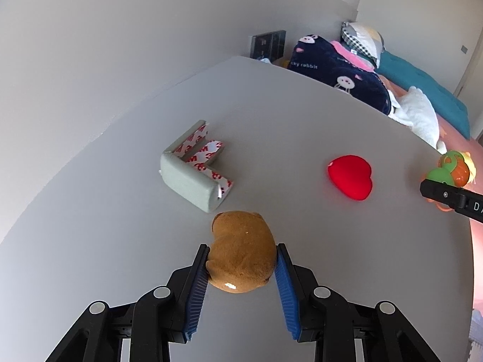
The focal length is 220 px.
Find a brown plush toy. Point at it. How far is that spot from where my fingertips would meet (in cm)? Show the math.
Where the fingertips would meet: at (243, 259), depth ≈ 13.1 cm
Brown plush toy: at (241, 259), depth ≈ 9.6 cm
Ahead = object depth - fingertip depth = 9.6 - 13.1 = -3.5 cm
Right of the fingertips ≈ -0.1 cm
Down from the fingertips ≈ -0.9 cm
Distance = sqrt(ahead^2 + right^2 + down^2) = sqrt((-3.5)^2 + (-0.1)^2 + (-0.9)^2) = 3.6 cm
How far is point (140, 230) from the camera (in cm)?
15.1
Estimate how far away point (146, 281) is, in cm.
13.1
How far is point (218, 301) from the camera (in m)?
0.130
